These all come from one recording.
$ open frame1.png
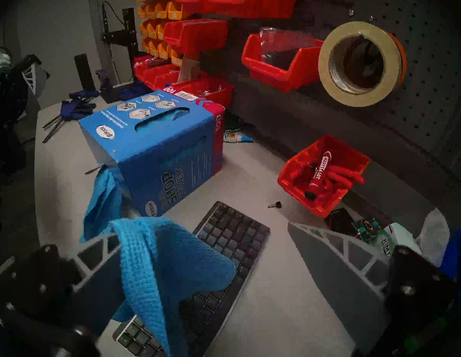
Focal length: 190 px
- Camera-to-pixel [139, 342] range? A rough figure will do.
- about 219 millimeters
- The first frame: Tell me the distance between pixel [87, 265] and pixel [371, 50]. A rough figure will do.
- about 428 millimeters
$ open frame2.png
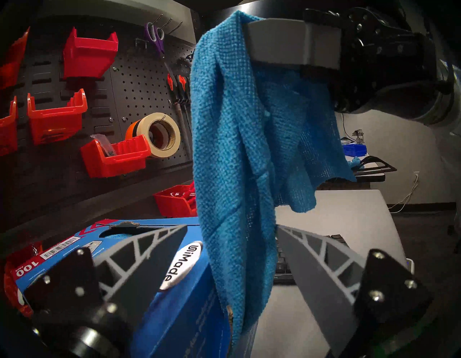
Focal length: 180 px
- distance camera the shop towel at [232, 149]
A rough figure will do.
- about 97 millimeters
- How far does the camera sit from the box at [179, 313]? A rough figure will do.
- about 88 millimeters
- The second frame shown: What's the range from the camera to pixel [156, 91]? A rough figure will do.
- about 554 millimeters
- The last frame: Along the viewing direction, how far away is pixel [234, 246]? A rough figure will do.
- about 103 millimeters
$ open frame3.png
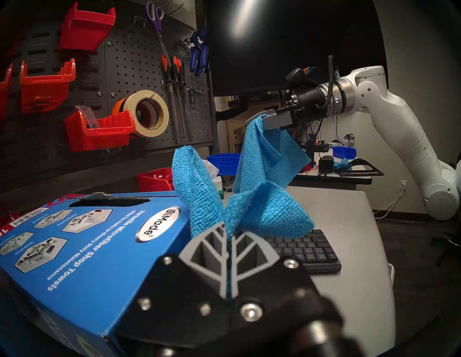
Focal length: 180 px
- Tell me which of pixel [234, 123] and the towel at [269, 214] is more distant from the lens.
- pixel [234, 123]
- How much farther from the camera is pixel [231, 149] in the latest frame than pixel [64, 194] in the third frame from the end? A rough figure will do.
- 749 millimeters
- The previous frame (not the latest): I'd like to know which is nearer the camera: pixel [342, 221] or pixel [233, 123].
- pixel [233, 123]
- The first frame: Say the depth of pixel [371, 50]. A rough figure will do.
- about 255 millimeters
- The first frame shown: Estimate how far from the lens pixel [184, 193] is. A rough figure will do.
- about 422 millimeters
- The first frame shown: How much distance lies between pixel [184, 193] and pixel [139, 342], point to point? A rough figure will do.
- about 286 millimeters
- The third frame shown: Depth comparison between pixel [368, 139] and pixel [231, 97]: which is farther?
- pixel [368, 139]
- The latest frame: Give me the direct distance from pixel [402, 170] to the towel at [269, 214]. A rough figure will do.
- about 2595 millimeters
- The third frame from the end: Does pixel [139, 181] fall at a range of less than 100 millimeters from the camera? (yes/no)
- no
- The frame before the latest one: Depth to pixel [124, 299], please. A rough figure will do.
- about 61 millimeters
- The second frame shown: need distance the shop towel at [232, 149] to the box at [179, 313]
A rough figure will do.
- about 96 millimeters
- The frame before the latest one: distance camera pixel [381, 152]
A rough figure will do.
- about 1806 millimeters
